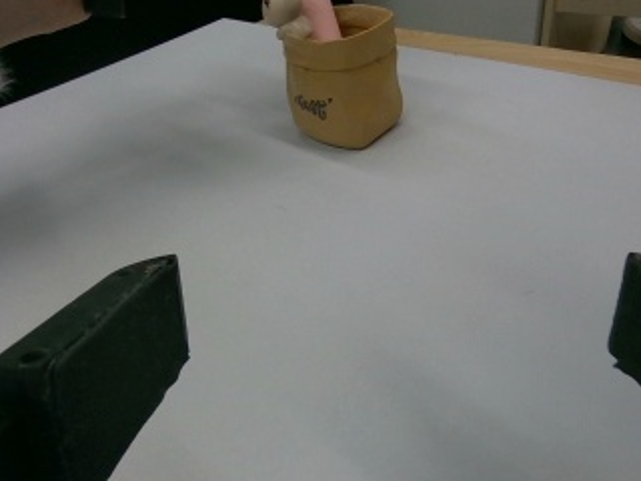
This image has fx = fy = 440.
the cup @ (343, 85) camera range: 27.7 cm.
point (397, 343) z-depth: 18.2 cm.
nearer the camera, point (339, 51) or point (133, 419): Point (133, 419).
